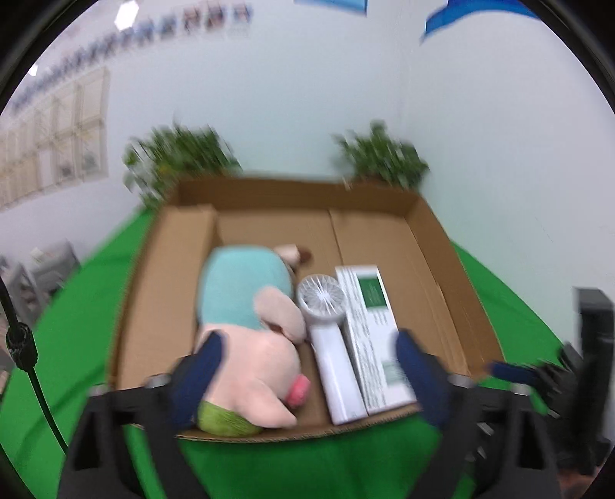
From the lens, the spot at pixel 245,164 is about 127.9 cm away.
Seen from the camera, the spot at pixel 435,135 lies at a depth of 95.8 cm.
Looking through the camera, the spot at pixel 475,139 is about 70.2 cm away.
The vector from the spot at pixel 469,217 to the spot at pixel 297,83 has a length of 112.4 cm.
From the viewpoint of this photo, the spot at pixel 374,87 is 110.6 cm away.
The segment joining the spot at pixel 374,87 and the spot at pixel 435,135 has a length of 49.7 cm.
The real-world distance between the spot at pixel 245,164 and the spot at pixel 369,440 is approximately 139.0 cm.
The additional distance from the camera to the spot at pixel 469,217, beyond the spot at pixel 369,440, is 59.2 cm.
